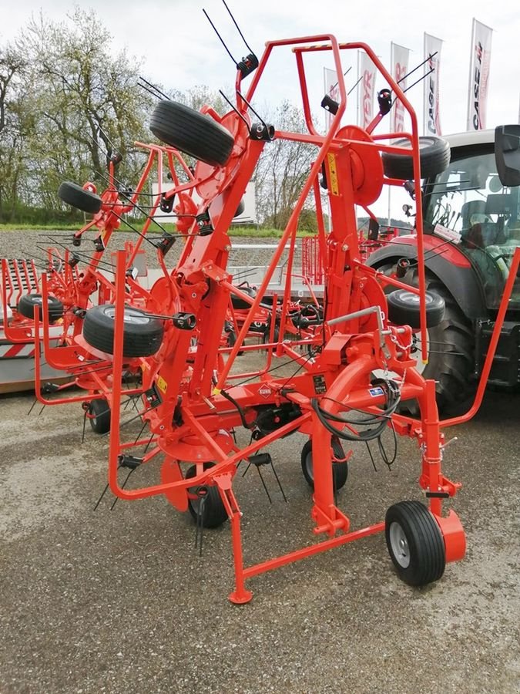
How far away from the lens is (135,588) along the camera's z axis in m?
2.25

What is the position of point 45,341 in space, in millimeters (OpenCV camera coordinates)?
(-1404, -33, 3275)

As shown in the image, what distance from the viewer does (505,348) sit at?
362 cm

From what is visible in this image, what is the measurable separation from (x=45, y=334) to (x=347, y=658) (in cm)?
251

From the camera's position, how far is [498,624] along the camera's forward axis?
6.58ft

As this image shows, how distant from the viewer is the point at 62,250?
11203 millimetres

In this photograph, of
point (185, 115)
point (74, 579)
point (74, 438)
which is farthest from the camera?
point (74, 438)

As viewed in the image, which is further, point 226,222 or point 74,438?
point 74,438

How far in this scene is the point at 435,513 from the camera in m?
2.28

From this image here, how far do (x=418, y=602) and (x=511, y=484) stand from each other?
1.43 meters

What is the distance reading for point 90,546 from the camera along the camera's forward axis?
2582 mm

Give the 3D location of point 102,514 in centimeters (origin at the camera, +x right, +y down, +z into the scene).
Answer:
(-91, 97, 289)

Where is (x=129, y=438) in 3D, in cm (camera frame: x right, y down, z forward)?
(-109, 76, 418)

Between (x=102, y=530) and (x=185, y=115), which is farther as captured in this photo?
(x=102, y=530)

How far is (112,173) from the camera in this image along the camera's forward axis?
3.95 metres

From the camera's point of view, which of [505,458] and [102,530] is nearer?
[102,530]

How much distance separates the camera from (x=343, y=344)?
246 cm

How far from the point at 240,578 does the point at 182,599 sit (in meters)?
0.30

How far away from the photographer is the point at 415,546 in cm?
213

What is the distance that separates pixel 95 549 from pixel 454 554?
1730 mm

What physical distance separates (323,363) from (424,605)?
121 centimetres

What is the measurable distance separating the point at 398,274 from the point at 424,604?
5.94ft

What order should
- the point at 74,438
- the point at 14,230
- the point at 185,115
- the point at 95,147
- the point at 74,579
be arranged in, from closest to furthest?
1. the point at 185,115
2. the point at 74,579
3. the point at 74,438
4. the point at 14,230
5. the point at 95,147
